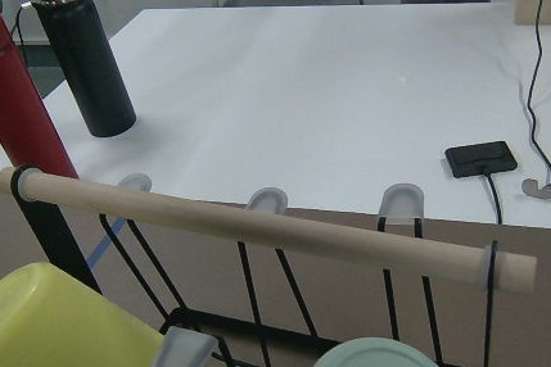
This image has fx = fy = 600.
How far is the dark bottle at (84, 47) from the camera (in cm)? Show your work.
Physical size: about 6.7 cm
Opposite edges: (58, 59), (105, 39)
Apparent size = sqrt((105 - 58)^2 + (59 - 39)^2) = 51 px
Distance from the camera = focal length * physical size / apparent size = 600 * 6.7 / 51 = 78.8 cm
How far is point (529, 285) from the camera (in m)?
0.214
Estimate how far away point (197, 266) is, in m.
0.490
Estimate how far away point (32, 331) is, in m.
0.243
